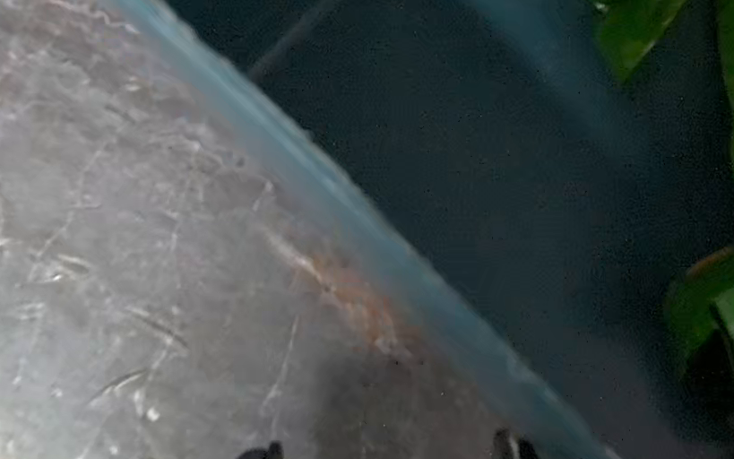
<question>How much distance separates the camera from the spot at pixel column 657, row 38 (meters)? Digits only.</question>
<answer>0.121</answer>
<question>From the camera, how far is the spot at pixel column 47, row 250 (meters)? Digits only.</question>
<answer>0.114</answer>
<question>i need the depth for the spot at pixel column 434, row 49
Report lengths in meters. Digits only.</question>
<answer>0.122</answer>
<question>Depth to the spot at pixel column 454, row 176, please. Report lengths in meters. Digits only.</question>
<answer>0.122</answer>
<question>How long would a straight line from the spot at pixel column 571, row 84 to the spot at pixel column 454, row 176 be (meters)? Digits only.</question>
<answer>0.032</answer>
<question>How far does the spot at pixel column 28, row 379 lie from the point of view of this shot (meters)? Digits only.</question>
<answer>0.114</answer>
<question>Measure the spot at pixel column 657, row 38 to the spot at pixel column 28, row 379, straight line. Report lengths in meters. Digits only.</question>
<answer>0.137</answer>
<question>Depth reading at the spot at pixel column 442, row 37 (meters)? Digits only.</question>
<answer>0.122</answer>
